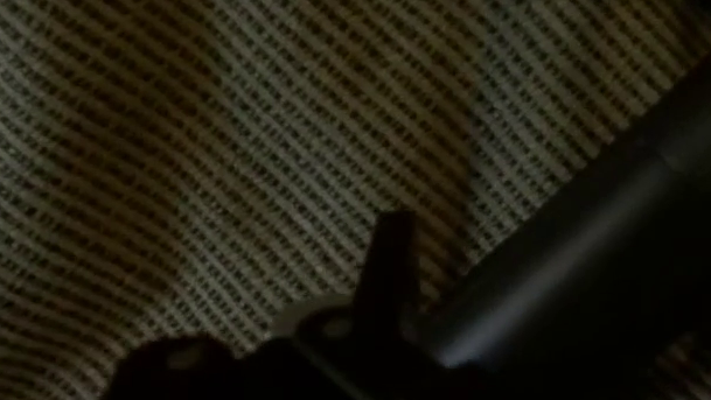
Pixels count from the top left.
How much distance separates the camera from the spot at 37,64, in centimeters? 23.2 cm.
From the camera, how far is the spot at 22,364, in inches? 10.6 in.
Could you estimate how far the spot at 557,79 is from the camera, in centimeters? 21.9 cm.
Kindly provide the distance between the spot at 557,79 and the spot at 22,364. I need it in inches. 6.8 in.
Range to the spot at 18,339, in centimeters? 26.4 cm.
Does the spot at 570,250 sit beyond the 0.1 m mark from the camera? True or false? True.
